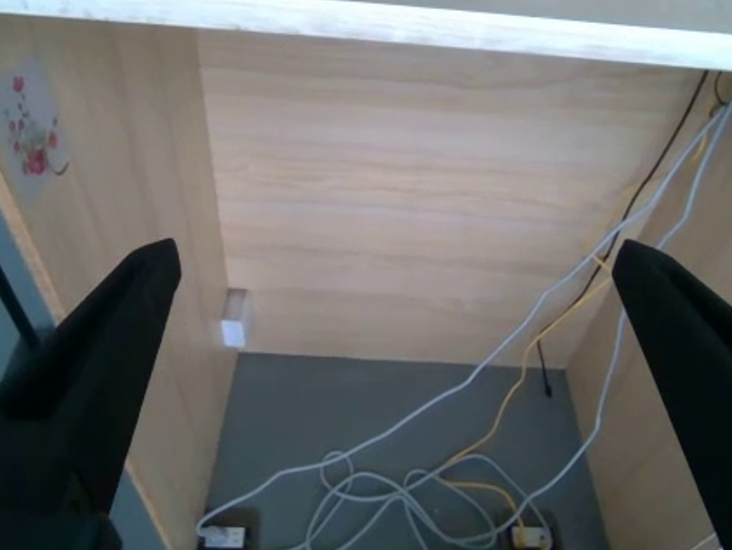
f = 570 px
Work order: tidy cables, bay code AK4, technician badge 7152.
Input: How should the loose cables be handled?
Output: Gently, without yanking them
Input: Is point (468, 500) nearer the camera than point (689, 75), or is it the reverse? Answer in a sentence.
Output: For point (468, 500) versus point (689, 75), closer to the camera is point (689, 75).
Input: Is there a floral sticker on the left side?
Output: Yes, there is
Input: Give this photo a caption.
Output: A gripper reaches toward a wooden compartment with tangled cords on its grey floor.
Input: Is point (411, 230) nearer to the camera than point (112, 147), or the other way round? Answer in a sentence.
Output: Depth-wise, of point (112, 147) and point (411, 230), the nearer is point (112, 147).
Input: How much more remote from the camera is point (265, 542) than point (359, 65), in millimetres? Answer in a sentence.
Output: The difference in camera distance, point (265, 542) minus point (359, 65), is 207mm.
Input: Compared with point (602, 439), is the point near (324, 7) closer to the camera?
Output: yes
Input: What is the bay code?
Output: The bay code is AK4.
